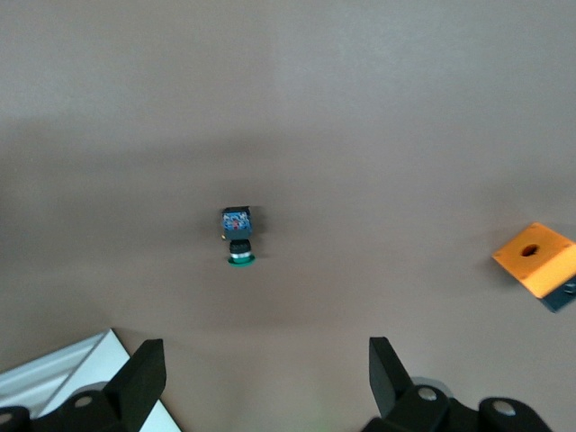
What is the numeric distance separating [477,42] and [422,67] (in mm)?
65

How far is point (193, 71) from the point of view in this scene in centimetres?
42.2

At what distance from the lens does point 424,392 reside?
10.4 cm

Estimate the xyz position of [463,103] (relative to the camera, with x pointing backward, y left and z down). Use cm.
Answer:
(-41.7, -20.9, -13.8)

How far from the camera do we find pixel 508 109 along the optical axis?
417 millimetres

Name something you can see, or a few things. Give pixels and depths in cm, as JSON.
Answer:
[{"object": "button", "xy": [238, 236], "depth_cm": 45.8}]

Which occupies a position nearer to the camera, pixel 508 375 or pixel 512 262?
pixel 512 262

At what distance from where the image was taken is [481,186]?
0.450 m

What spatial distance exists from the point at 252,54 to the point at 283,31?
4.5cm

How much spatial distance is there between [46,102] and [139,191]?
6.20 inches

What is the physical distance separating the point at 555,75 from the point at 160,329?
637 mm

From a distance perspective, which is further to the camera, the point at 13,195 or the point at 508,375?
the point at 508,375

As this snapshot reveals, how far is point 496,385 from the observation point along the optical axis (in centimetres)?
55.6

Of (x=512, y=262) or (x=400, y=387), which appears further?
(x=512, y=262)

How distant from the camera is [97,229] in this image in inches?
19.65

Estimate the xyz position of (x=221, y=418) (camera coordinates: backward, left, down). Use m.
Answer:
(-0.610, 0.121, 0.356)

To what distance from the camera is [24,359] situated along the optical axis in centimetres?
58.2

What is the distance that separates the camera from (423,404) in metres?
0.099
